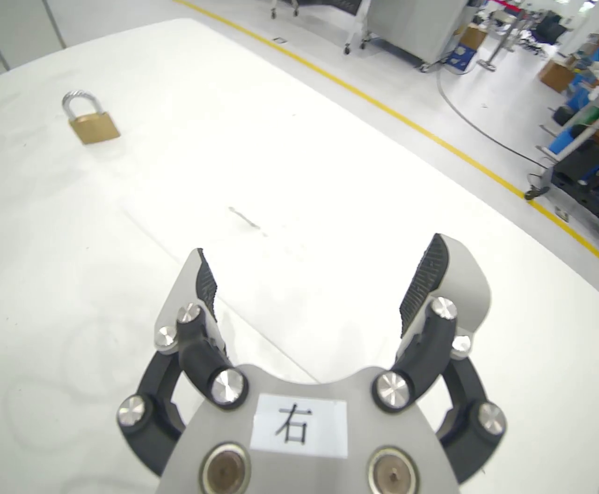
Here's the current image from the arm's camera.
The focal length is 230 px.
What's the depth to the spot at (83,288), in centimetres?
It's about 19 centimetres away.

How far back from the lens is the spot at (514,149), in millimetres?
About 1979 millimetres.

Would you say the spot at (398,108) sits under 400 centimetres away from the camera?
Yes

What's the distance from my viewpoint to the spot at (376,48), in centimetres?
The spot at (376,48) sits about 253 centimetres away.

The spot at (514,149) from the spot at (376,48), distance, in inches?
Around 73 inches, point to point.

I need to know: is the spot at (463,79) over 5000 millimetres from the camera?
No

